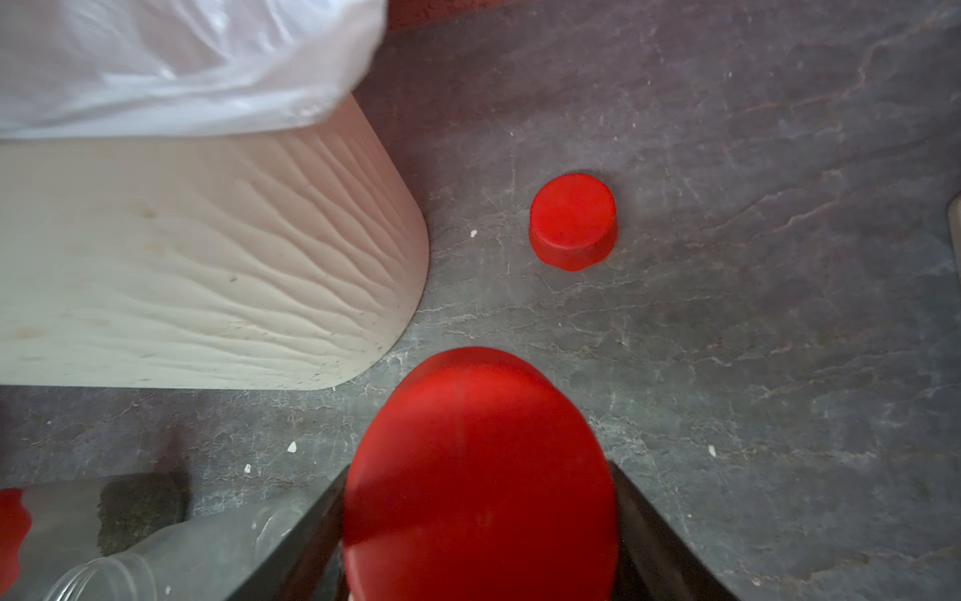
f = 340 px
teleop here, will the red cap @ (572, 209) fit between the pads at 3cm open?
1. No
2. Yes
1
